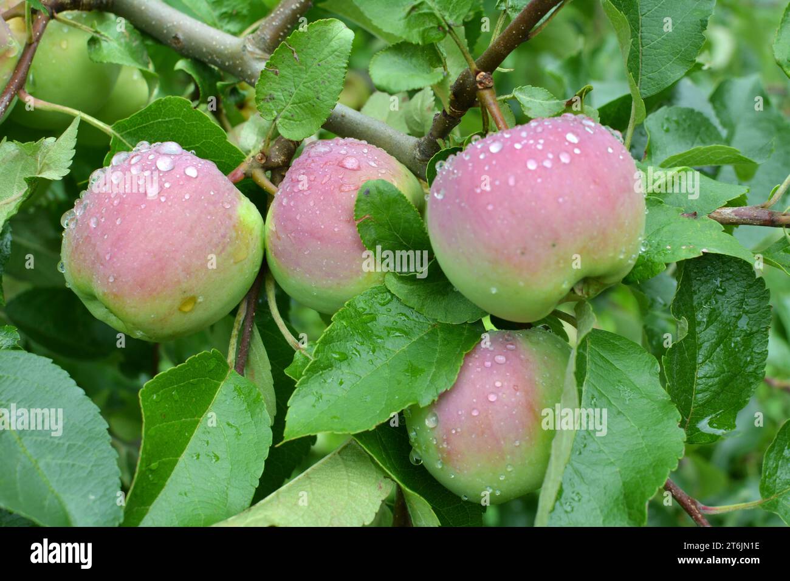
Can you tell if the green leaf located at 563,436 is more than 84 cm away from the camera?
No
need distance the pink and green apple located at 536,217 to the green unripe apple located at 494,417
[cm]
Roughly 7.3 cm
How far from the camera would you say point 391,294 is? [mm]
Roughly 386 mm
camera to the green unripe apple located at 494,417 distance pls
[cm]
Roughly 36.9 cm
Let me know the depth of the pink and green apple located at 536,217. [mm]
Roughly 340 mm
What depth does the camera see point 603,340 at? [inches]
Roughly 15.1 in
